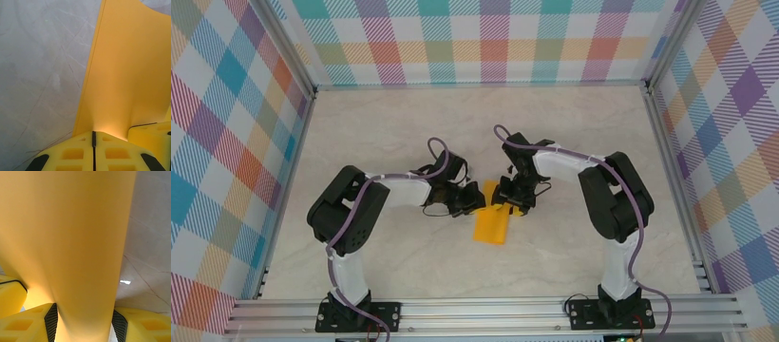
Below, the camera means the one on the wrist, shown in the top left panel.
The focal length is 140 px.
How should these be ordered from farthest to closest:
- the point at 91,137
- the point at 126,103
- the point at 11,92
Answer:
the point at 126,103 → the point at 91,137 → the point at 11,92

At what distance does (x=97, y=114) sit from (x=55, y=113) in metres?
0.031

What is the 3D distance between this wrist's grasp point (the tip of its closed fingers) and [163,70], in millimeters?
78

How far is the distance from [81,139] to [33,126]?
29mm

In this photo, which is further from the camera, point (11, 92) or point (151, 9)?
point (151, 9)

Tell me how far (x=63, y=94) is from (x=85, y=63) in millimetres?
18

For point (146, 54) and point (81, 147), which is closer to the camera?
point (81, 147)

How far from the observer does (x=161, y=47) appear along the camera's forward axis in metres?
0.103

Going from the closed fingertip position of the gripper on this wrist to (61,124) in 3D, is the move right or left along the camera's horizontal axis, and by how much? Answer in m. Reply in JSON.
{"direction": "left", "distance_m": 0.018}

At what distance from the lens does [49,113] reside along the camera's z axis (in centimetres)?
6.6

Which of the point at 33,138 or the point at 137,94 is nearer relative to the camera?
the point at 33,138

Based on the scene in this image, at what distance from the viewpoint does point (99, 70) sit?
7.8 centimetres

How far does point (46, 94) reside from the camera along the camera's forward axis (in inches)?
2.43

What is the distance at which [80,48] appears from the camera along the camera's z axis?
0.065 meters

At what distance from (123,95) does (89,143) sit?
0.042 m

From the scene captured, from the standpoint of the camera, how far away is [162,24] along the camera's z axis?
0.319 ft

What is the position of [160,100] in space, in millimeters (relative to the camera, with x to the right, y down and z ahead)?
(67, 14, 120)

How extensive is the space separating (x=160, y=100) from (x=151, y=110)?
0.013m

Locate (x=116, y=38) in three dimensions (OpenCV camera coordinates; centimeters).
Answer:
(1.8, -2.7, 7.8)

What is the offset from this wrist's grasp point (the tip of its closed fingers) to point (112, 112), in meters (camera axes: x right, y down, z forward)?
(0.013, -0.017, 0.003)

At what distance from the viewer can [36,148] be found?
0.222ft

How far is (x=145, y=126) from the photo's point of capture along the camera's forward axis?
101 mm

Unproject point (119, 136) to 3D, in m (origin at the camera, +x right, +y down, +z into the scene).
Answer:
(0.026, 0.040, 0.107)

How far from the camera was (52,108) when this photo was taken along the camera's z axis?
0.066 m

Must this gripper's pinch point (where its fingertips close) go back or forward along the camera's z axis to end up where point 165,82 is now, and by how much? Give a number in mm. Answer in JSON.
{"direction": "forward", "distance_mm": 24}

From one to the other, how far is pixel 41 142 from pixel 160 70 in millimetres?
100

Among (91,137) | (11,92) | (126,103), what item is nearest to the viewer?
(11,92)
